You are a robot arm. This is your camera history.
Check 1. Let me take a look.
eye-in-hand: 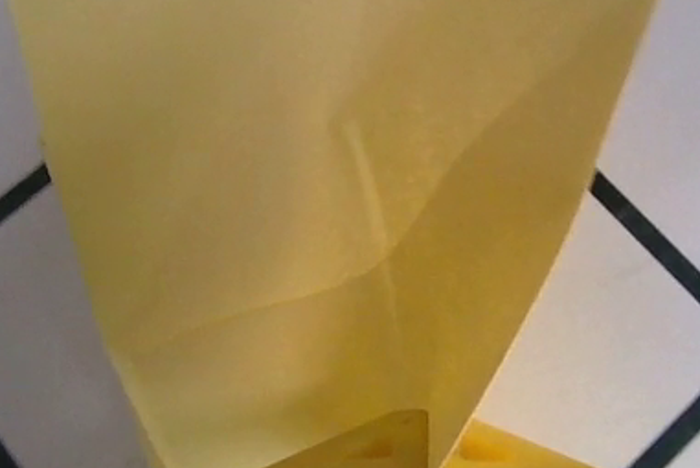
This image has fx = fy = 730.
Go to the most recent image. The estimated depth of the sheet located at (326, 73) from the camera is 0.123 m.
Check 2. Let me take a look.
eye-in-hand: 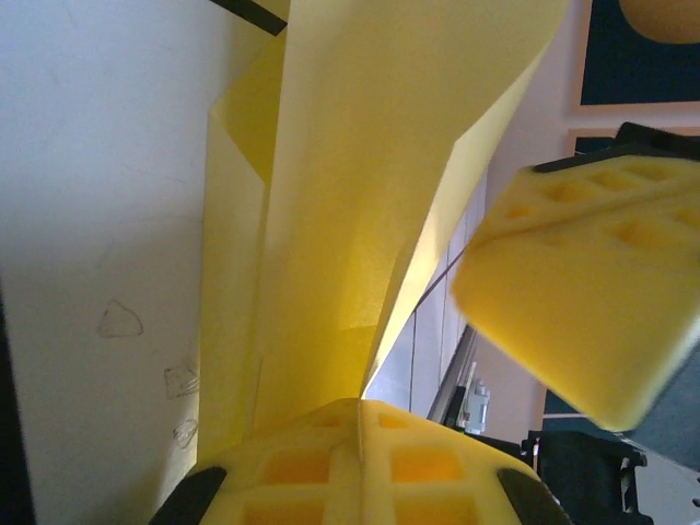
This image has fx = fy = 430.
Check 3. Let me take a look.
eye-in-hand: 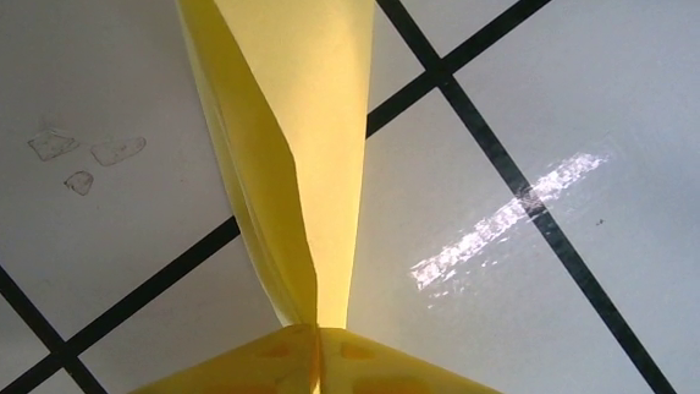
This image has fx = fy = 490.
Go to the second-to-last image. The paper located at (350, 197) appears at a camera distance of 0.084 m.
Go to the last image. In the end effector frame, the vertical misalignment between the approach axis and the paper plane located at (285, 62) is 0.050 m up.
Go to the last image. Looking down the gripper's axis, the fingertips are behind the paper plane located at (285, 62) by 0.025 m.
